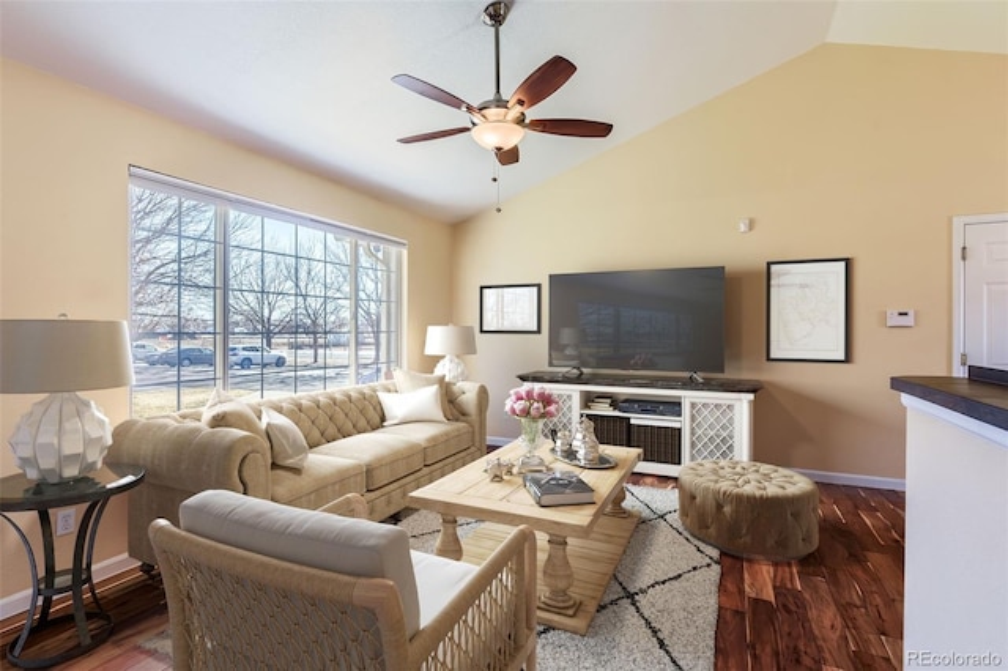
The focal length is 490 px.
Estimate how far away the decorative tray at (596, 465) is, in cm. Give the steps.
Endpoints: (553, 455), (616, 463)
Physical size ≈ 36.3 cm
Size in the image = √((616 - 553)² + (463 - 455)²) = 64 px
Distance = focal length × physical size / size in the image = 490 × 36.3 / 64 = 277.9 cm
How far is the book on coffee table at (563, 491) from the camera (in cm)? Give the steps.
Endpoints: (526, 490), (592, 488)
Physical size ≈ 29.8 cm
Size in the image = √((592 - 526)² + (490 - 488)²) = 66 px
Distance = focal length × physical size / size in the image = 490 × 29.8 / 66 = 221.2 cm
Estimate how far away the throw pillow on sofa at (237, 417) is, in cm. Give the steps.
Endpoints: (206, 403), (267, 438)
Physical size ≈ 37.0 cm
Size in the image = √((267 - 206)² + (438 - 403)²) = 70 px
Distance = focal length × physical size / size in the image = 490 × 37.0 / 70 = 259.0 cm
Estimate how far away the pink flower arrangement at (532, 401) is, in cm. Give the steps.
Endpoints: (505, 401), (559, 405)
Physical size ≈ 30.7 cm
Size in the image = √((559 - 505)² + (405 - 401)²) = 54 px
Distance = focal length × physical size / size in the image = 490 × 30.7 / 54 = 278.6 cm
